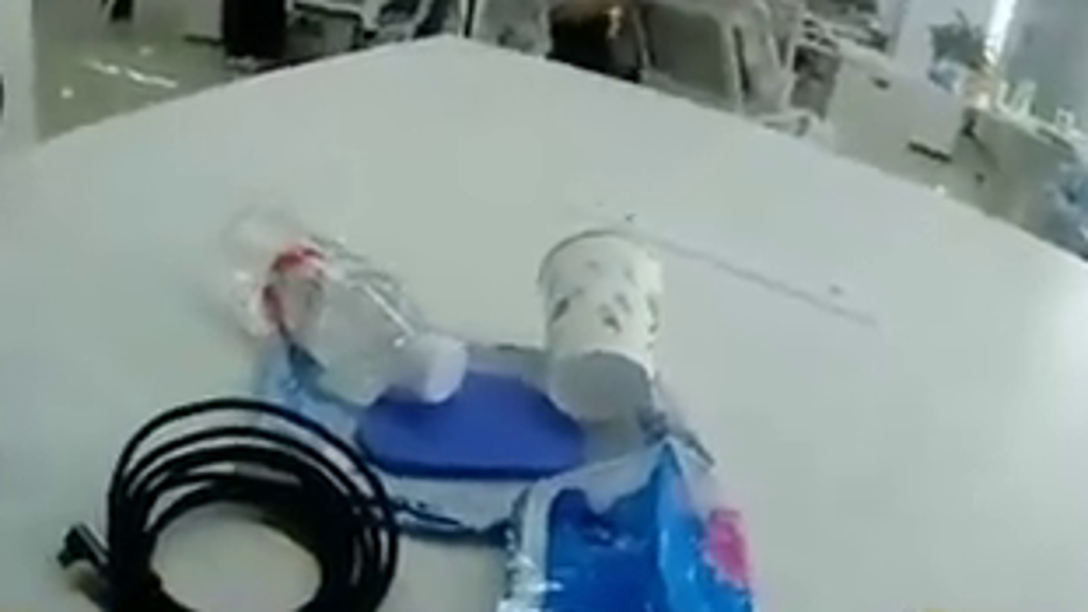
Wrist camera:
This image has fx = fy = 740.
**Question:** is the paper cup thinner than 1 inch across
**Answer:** No.

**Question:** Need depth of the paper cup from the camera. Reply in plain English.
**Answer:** 14.8 inches from the camera.

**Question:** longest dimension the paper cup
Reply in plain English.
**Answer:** Looks like 4.0 inches.

